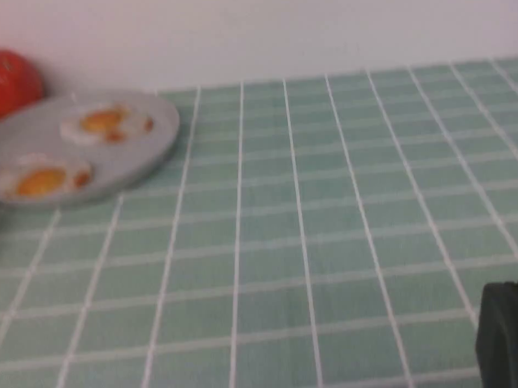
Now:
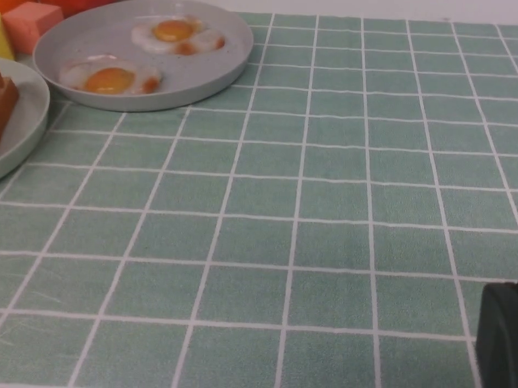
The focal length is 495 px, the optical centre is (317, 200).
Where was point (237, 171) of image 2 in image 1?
[174, 252]
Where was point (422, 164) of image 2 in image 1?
[352, 214]
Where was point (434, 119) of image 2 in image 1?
[360, 169]
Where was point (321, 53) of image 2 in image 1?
[248, 121]
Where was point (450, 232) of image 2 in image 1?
[384, 275]
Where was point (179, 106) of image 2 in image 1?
[113, 195]
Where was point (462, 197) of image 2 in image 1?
[392, 240]
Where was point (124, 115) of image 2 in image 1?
[58, 213]
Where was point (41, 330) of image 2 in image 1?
out of view
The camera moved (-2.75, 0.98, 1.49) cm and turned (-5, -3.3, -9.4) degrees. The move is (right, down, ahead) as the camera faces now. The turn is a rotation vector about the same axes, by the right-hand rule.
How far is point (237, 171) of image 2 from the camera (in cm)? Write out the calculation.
Match in image 1: (174, 252)
Lens distortion: small
Corrected for the turn = (174, 252) rotated by (5, 3.3, 9.4) degrees = (202, 187)
Parallax in x = 202 - 237 = -35 px
Pixels from centre = 202 - 317 = -115 px
Depth = (focal length · move right - pixels from centre · move ahead) / parallax = (495 · (-2.75) - (-115) · 1.49) / (-35) = (-1361.25 - (-171.35)) / (-35) = -1189.9 / (-35) = 34.0 cm
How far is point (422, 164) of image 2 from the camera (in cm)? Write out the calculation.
Match in image 1: (352, 214)
Lens distortion: small
Corrected for the turn = (352, 214) rotated by (5, 3.3, 9.4) degrees = (382, 179)
Parallax in x = 382 - 422 = -40 px
Pixels from centre = 382 - 317 = 65 px
Depth = (focal length · move right - pixels from centre · move ahead) / parallax = (495 · (-2.75) - 65 · 1.49) / (-40) = (-1361.25 - 96.85) / (-40) = -1458.1 / (-40) = 36.5 cm
